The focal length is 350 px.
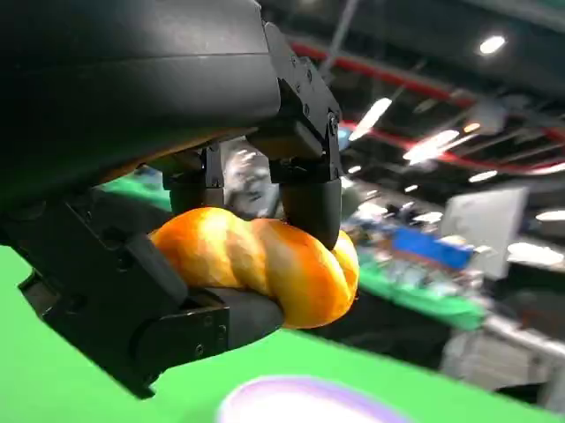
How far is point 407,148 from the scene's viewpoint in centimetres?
528.6

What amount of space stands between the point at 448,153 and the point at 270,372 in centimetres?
551.0

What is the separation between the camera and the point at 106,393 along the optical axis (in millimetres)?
263

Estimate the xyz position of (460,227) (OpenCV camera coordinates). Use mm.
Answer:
(795, 69, 1591)

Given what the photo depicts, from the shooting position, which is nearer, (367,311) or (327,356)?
(327,356)

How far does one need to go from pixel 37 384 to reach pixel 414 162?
550.5cm

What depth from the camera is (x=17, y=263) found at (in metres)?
0.49

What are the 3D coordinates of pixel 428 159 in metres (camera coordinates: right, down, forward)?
(2.136, -0.804, 5.244)

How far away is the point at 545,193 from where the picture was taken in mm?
4758

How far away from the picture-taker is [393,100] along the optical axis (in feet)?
15.16

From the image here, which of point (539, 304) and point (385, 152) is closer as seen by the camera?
point (539, 304)

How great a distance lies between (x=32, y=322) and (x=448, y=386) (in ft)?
1.80

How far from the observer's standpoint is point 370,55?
12.992 feet

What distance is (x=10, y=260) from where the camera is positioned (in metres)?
0.49

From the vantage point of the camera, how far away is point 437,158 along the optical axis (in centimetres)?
523.1

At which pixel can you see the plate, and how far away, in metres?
[301, 407], 0.302 metres

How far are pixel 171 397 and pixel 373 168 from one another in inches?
208.24
